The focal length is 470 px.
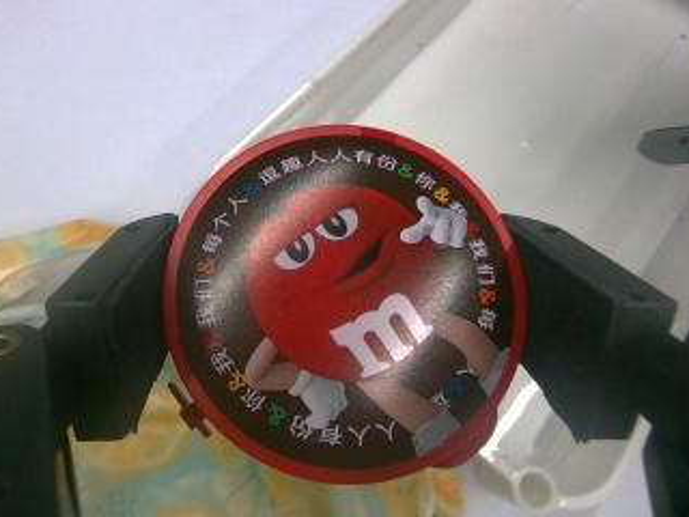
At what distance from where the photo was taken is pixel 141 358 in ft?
0.262

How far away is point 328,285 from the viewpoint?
0.286ft

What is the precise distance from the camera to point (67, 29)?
27.2 centimetres

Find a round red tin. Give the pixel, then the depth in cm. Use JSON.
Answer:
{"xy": [343, 300], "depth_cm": 8.7}

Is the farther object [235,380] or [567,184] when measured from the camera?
[567,184]

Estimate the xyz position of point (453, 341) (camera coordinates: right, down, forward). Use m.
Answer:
(0.020, 0.015, 0.088)

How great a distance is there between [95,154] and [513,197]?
23.1 cm

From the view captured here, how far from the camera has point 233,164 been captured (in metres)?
0.090

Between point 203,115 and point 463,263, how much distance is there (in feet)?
0.714

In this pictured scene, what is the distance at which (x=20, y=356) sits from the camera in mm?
63

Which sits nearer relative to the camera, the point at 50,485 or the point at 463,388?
the point at 50,485

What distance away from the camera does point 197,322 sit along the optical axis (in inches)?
3.31

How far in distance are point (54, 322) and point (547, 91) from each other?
0.300 m

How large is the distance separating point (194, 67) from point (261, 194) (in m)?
0.222

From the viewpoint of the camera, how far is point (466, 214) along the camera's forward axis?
0.092m

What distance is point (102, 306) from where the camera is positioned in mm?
68

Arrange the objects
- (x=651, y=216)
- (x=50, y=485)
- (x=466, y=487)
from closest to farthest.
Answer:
(x=50, y=485) → (x=466, y=487) → (x=651, y=216)

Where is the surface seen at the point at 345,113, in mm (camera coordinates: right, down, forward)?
(0, -84, 270)
